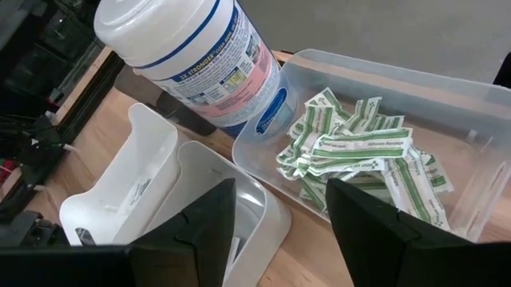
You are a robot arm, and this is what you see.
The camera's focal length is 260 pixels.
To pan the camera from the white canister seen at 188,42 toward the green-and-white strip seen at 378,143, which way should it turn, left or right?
right

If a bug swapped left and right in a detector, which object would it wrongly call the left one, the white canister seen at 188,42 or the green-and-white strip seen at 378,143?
the green-and-white strip

